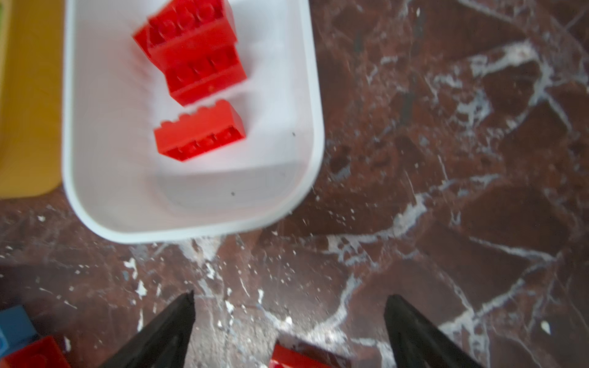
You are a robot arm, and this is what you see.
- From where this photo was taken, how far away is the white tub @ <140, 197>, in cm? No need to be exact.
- Approx. 17 centimetres.
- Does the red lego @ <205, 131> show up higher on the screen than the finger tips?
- Yes.
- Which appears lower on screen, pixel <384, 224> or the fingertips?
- The fingertips.
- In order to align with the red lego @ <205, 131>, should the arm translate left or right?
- Left.
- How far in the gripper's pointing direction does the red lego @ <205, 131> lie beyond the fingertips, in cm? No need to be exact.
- Approx. 10 centimetres.
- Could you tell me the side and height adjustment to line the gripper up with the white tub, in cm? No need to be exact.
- 12 centimetres left / 0 centimetres up.
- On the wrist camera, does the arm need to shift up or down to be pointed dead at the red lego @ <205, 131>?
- Up.
